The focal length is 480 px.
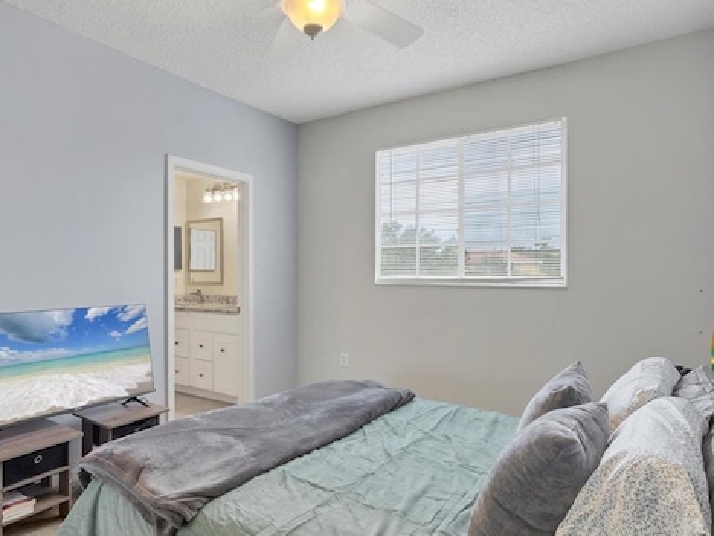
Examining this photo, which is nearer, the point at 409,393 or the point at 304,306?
the point at 409,393

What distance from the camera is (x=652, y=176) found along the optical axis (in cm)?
326

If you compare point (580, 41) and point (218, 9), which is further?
point (580, 41)

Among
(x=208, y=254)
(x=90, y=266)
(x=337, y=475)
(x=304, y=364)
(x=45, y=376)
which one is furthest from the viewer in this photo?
(x=208, y=254)

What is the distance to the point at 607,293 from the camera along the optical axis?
3377mm

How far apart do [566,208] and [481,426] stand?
1953 mm

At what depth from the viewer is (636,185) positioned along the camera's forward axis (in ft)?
10.8

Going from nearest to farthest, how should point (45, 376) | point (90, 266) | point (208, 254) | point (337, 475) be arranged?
point (337, 475), point (45, 376), point (90, 266), point (208, 254)

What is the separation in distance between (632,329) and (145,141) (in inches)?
139

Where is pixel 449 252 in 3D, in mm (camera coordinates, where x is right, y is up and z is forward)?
(738, 121, 4022)

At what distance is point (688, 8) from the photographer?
9.44 feet

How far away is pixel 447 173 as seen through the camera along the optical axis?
4.04 m

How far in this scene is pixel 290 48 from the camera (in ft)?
8.18

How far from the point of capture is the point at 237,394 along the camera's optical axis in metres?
4.44

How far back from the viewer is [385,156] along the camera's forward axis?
14.2ft

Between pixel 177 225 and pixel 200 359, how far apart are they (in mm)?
1871

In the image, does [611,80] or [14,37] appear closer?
[14,37]

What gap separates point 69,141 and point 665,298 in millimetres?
3869

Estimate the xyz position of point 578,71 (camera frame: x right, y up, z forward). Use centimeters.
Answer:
(150, 134, 348)

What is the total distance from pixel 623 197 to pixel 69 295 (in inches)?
142

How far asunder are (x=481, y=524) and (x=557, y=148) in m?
3.04

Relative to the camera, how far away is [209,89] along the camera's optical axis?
380 cm

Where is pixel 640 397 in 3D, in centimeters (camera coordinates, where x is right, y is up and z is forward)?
(94, -44, 169)
